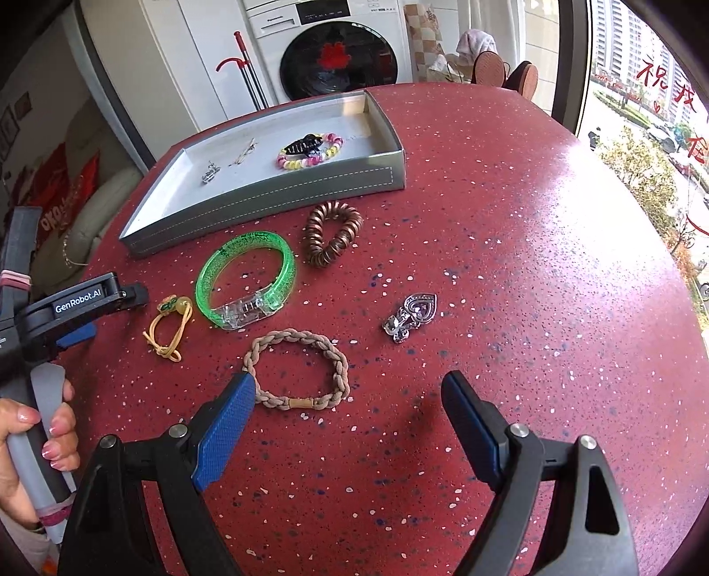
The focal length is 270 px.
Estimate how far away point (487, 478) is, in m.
0.061
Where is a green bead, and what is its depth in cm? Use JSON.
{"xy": [170, 325], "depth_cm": 17.9}
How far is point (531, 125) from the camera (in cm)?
25.3
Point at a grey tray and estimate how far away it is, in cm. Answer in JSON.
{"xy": [265, 200], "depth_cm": 20.5}
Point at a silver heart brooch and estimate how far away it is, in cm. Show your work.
Location: (412, 317)
Edge pixels: (402, 302), (420, 326)
Size in the image = √((420 − 402)² + (326 − 302)²) = 30 px
Physical size ≈ 1.6 cm
Distance from the camera = focal length × physical size / size in the image = 270 × 1.6 / 30 = 14.4 cm
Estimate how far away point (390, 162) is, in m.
0.184
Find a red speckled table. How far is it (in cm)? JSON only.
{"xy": [508, 231], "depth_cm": 16.8}
